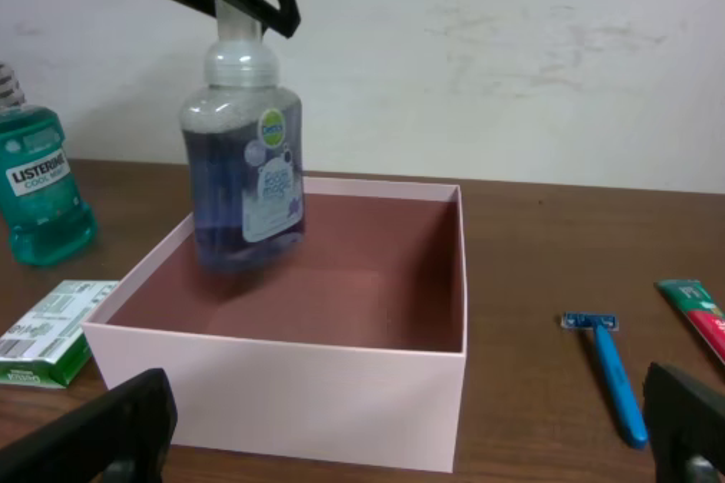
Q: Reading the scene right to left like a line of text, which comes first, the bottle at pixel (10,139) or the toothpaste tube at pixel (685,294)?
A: the toothpaste tube
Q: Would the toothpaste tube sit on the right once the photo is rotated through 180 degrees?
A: no
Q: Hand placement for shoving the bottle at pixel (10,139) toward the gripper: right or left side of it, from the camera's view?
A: left
